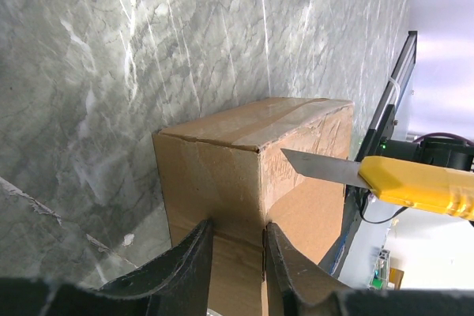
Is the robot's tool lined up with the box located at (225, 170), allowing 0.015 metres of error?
no

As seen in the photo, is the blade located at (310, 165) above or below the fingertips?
The blade located at (310, 165) appears above the fingertips in the photo.

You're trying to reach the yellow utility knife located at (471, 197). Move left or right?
The answer is right.

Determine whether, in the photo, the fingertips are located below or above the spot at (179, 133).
In the photo, the fingertips are below the spot at (179, 133).

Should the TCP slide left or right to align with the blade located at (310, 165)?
Going by the photo, right.

